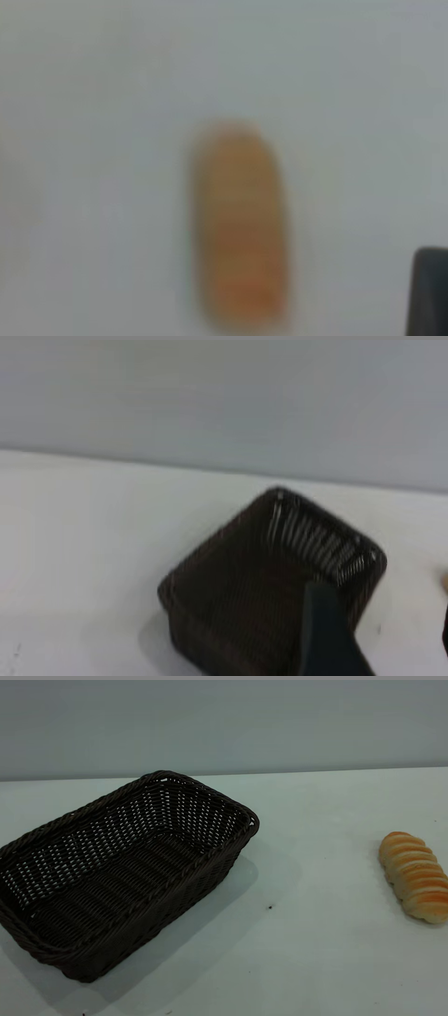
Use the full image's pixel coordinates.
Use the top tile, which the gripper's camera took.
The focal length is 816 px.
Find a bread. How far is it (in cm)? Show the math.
Position in the image: (239, 225)
Endpoints: (196, 230), (287, 225)
Apparent size = √((287 - 196)² + (230 - 225)²) = 91 px
Real size ≈ 6.0 cm
Depth = focal length × real size / apparent size = 816 × 6.0 / 91 = 53.8 cm
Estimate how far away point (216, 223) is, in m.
0.52
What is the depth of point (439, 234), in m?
0.55
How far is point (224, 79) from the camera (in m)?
0.65
